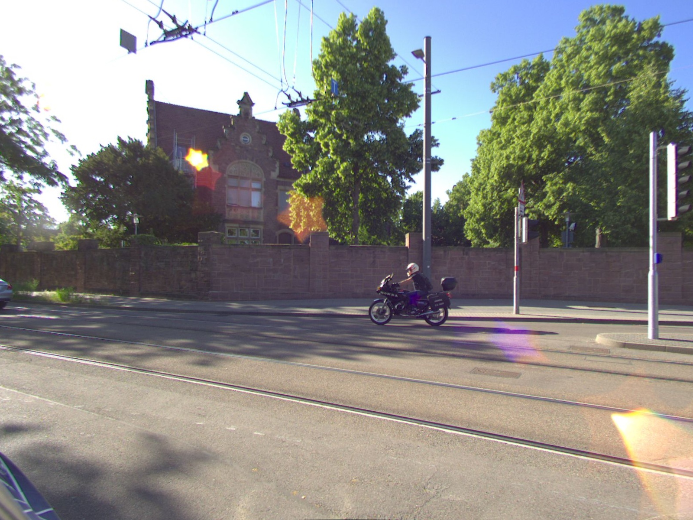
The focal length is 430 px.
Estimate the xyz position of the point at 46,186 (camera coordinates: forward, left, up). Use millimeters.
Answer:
(26467, 18190, 4308)

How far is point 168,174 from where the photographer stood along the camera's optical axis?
28.8 m

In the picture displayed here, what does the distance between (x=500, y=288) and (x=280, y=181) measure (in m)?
33.6

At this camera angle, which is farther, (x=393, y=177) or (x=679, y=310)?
(x=393, y=177)

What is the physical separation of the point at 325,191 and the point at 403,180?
15.0ft

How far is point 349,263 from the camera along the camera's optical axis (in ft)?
58.4

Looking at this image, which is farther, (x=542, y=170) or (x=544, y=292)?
(x=542, y=170)

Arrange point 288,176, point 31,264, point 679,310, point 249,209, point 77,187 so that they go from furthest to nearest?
1. point 288,176
2. point 249,209
3. point 77,187
4. point 31,264
5. point 679,310

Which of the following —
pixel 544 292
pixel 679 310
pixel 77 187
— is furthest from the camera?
pixel 77 187

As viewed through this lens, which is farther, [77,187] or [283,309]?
[77,187]

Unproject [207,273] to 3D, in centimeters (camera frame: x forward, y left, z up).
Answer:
(1756, 561, -54)

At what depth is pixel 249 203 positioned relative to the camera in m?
42.1

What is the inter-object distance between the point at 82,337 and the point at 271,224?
111 ft

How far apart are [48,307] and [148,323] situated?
7934 mm

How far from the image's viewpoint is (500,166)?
106 ft

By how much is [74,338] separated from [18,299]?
8.61 metres

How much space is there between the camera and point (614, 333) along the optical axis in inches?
387

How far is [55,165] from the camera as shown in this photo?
95.6 ft

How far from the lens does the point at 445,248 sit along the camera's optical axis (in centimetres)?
1797

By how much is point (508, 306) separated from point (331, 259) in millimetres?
7065

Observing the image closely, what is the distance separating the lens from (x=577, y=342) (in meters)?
8.69

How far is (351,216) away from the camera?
29.5 m

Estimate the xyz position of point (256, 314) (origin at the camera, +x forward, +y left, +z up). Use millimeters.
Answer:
(14080, 2922, -1720)
